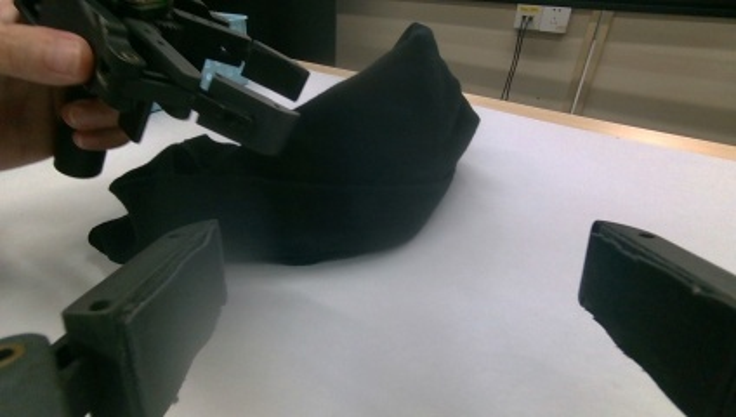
[request] From where this photo was taken, how far away is the spot at (68, 381)?
[reply] about 5.4 cm
[request] Distance of the spot at (372, 59) from camera < 88 cm?
[reply] nope
[request] The spot at (216, 291) closer than the spot at (665, 270)?
[reply] nope
